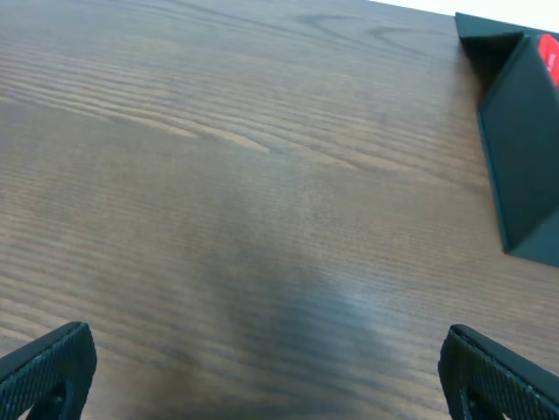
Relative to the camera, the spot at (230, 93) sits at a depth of 353 millimeters.
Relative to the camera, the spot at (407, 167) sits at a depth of 321 millimeters.
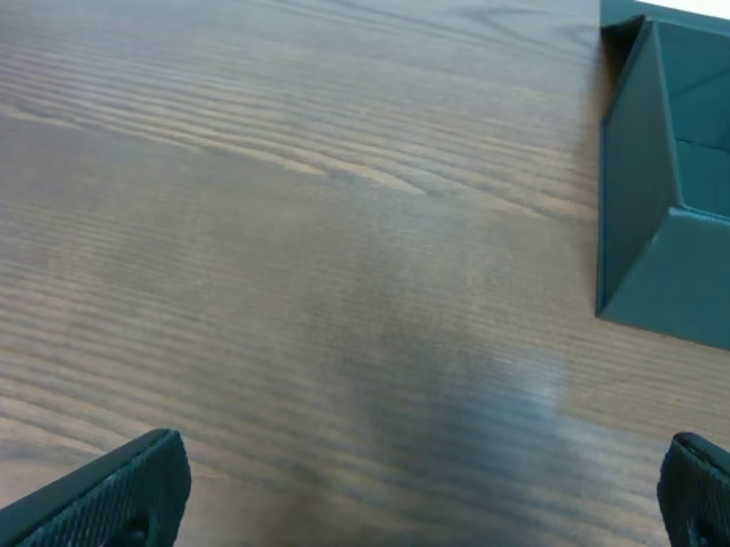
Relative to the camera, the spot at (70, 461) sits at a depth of 211 millimeters.
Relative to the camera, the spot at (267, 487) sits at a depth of 204 millimeters.
